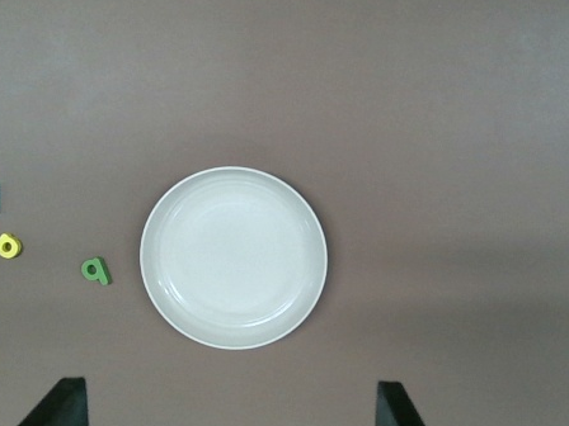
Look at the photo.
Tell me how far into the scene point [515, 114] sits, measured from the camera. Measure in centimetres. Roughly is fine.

approximately 52 centimetres

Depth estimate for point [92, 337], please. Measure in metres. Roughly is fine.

approximately 0.56 metres

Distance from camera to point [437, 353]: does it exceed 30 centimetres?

yes

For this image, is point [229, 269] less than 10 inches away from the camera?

no

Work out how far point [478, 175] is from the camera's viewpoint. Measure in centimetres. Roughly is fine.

approximately 53 centimetres

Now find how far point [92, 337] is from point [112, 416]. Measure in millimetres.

approximately 100 millimetres

